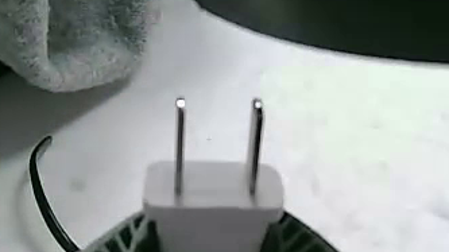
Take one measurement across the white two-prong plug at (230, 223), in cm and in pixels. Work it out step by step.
Physical span ≈ 2.3 cm
Edge pixels: (155, 223), (273, 223)
Span in the image = 273 − 155 = 118 px
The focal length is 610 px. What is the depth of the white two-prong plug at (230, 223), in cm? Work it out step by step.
Distance from the camera = focal length × physical span / span in the image = 610 × 2.3 / 118 = 11.9 cm
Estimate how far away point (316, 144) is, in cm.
32.0
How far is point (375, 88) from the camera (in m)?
0.345
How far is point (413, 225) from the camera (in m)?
0.270
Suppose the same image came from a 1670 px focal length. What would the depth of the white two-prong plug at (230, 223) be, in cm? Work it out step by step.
Distance from the camera = focal length × physical span / span in the image = 1670 × 2.3 / 118 = 32.6 cm
